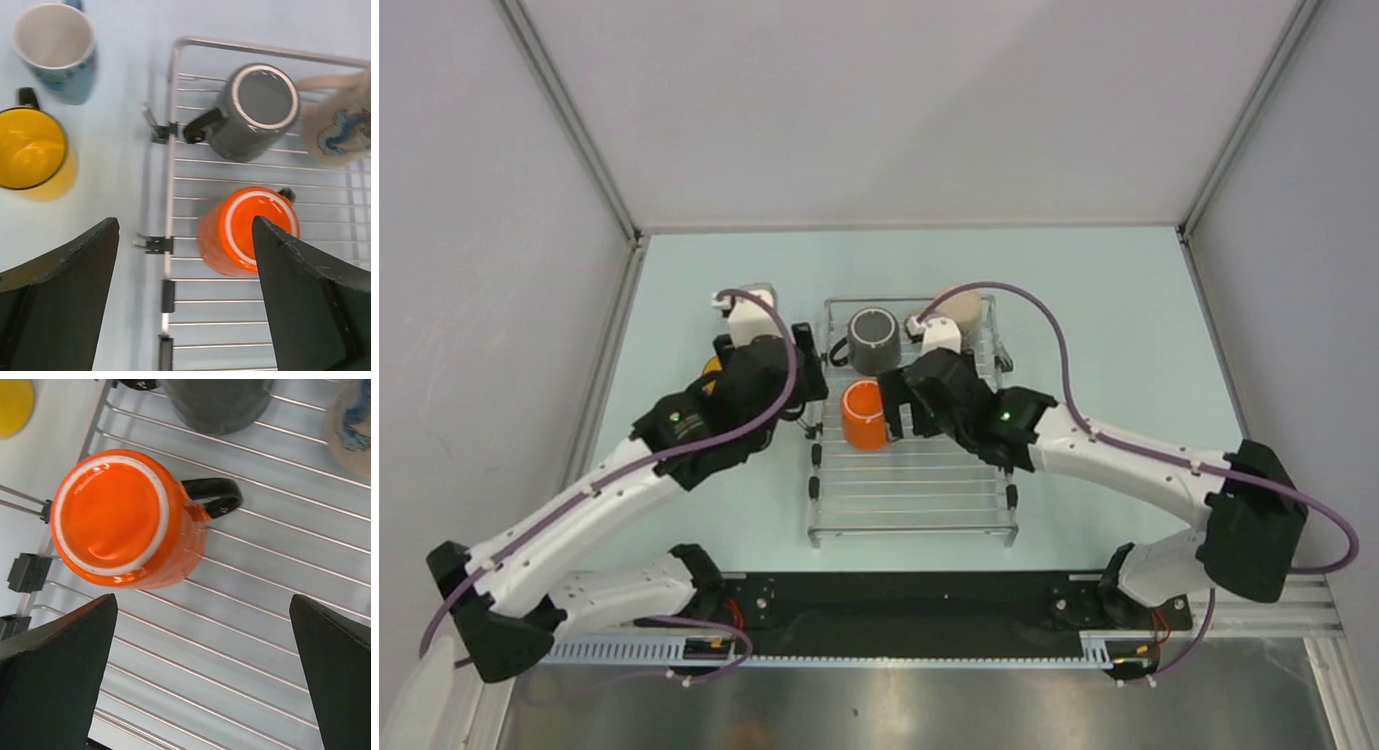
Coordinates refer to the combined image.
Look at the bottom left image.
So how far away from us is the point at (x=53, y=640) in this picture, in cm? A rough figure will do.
9 cm

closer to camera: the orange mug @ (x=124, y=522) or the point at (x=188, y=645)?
the orange mug @ (x=124, y=522)

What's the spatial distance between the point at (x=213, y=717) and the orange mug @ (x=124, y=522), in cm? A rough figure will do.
21 cm

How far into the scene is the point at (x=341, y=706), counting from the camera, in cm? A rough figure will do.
9 cm

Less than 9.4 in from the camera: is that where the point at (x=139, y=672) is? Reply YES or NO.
NO

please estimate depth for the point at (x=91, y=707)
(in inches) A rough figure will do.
5 in

